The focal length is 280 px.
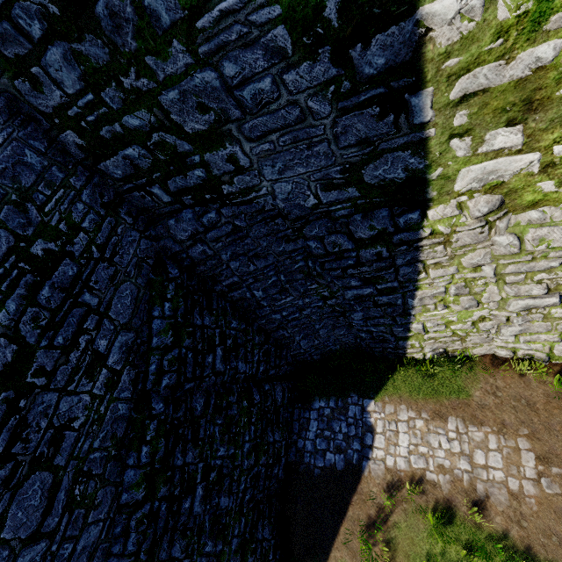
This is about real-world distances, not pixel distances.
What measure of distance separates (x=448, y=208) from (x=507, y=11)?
2706 millimetres

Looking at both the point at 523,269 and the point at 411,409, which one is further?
the point at 411,409

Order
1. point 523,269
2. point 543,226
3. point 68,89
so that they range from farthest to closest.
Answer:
1. point 523,269
2. point 543,226
3. point 68,89

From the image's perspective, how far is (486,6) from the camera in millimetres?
2830

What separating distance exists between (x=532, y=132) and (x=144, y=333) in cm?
767

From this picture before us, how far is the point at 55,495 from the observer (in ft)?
15.4

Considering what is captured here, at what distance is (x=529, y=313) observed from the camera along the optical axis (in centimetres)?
655

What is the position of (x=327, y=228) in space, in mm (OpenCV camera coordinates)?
(1009, -1122, 6035)

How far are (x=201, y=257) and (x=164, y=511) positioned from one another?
5596mm

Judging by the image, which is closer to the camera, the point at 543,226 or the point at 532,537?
the point at 543,226

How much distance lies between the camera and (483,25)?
295 centimetres

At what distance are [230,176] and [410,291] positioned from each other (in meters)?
4.95

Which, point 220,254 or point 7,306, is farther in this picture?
point 220,254

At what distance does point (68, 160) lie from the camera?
17.6 ft

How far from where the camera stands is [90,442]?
17.2 feet

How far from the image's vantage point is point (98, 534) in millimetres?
5223

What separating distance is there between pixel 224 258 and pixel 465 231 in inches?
203

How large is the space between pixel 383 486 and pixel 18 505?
798 centimetres

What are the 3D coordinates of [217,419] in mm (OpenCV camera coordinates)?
(-1655, 3595, 7305)

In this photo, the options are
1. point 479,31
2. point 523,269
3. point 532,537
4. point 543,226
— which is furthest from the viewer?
point 532,537

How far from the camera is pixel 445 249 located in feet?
18.7

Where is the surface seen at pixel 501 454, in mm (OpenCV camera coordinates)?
(5538, 4349, 7047)

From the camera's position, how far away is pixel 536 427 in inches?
276
